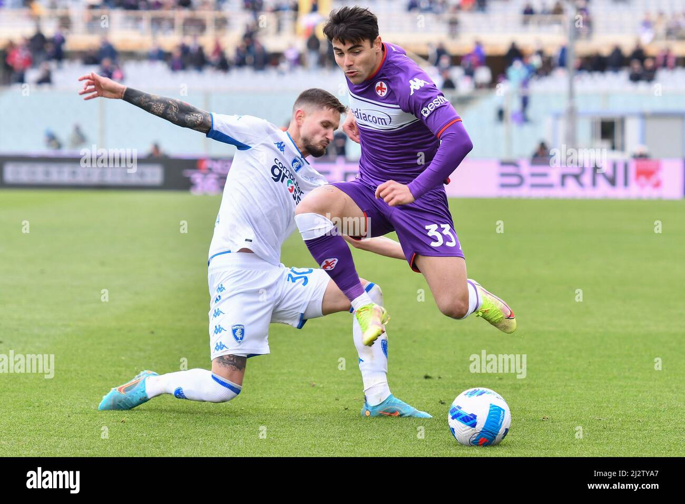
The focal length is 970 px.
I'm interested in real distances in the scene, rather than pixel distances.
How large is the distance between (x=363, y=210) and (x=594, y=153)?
89.2 ft

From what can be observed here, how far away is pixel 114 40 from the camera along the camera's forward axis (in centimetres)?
3734

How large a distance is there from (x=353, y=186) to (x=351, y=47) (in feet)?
3.05

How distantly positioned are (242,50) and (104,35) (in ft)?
17.9

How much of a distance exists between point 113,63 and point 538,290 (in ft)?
83.0

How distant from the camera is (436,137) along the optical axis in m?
5.81

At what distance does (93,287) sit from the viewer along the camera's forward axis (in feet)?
38.1

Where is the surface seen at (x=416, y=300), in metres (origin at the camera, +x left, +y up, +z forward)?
(-0.85, -0.56, 11.15)

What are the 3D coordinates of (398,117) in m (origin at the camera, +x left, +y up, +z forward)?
(-0.33, 0.81, 5.81)

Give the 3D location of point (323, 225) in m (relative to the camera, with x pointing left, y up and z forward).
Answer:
(0.12, 0.16, 5.82)

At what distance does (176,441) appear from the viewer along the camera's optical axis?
5258 millimetres

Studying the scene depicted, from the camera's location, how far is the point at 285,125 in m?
30.2

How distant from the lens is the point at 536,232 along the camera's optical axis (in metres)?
18.0

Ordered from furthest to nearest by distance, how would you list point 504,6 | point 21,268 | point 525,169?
1. point 504,6
2. point 525,169
3. point 21,268

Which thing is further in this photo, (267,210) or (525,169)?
(525,169)

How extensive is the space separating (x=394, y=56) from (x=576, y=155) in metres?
23.0

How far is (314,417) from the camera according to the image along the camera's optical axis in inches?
231

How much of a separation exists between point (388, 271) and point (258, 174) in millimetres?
7842

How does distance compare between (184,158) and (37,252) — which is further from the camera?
(184,158)

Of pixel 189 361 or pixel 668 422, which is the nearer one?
pixel 668 422

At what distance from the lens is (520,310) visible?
10.2 m

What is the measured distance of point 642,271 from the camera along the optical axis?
13.3 m

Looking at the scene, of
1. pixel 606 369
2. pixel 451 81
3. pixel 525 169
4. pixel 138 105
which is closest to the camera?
pixel 138 105
